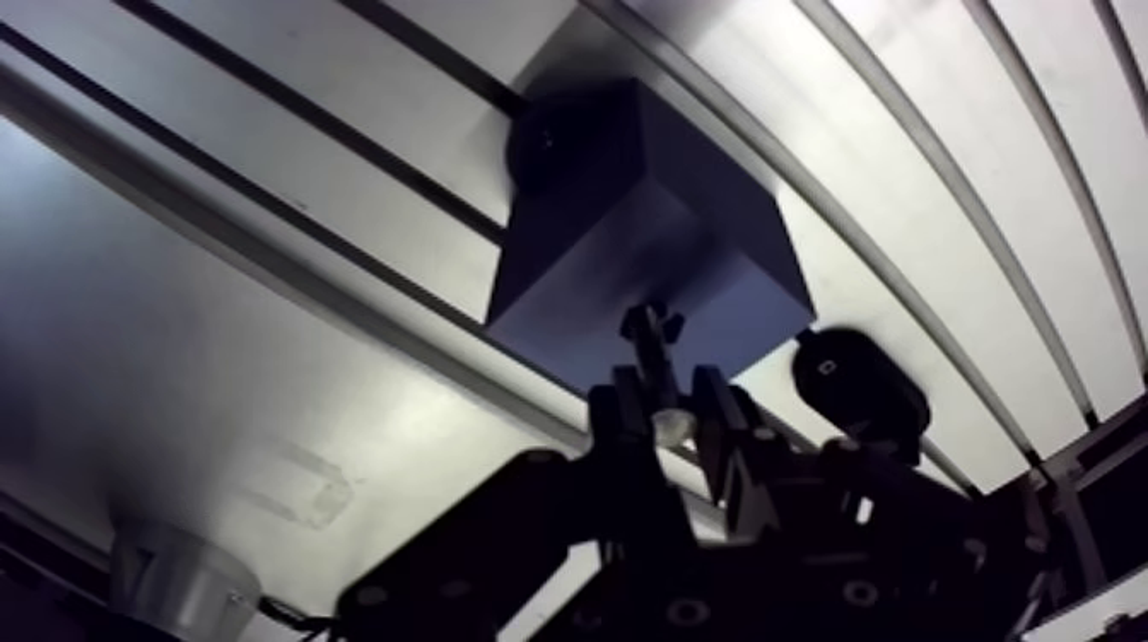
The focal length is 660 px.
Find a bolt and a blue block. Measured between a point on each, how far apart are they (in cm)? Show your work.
Bolt: at (653, 337), depth ~ 18.5 cm
Blue block: at (636, 222), depth ~ 17.3 cm
Difference across the image ~ 3.1 cm
Depth difference = 18.5 - 17.3 = 1.2 cm
Straight-line distance = sqrt(difference across the image**2 + depth difference**2) = sqrt(3.1**2 + 1.2**2) = 3.3 cm
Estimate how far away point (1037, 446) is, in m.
0.336
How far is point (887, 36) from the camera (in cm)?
18.9
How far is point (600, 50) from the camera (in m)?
0.207
